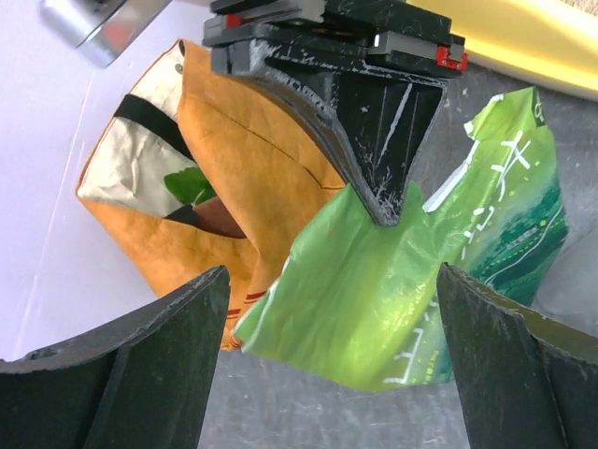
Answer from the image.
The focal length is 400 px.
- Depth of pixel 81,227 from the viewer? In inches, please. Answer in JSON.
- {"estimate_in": 20.4}
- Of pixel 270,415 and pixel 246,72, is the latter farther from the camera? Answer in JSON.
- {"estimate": false}
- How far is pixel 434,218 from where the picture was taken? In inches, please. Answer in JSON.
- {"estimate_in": 9.8}
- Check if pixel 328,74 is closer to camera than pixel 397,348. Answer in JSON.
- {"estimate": true}
